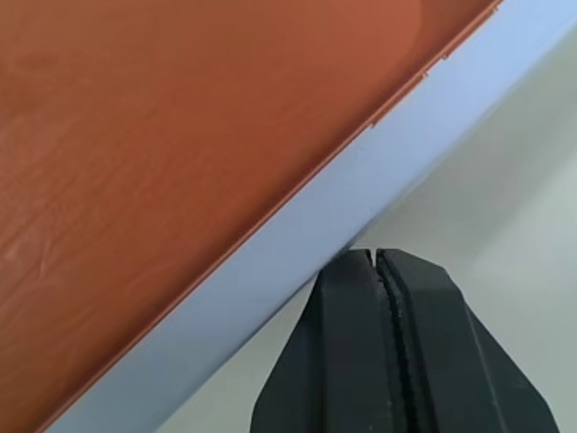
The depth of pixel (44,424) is 82 millimetres.
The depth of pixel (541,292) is 126 millimetres.
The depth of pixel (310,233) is 85 millimetres.
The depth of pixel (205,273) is 87 millimetres.
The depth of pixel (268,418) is 65 millimetres.
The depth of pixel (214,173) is 92 millimetres.
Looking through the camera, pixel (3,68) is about 96 millimetres away.
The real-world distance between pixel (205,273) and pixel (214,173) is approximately 15 millimetres.
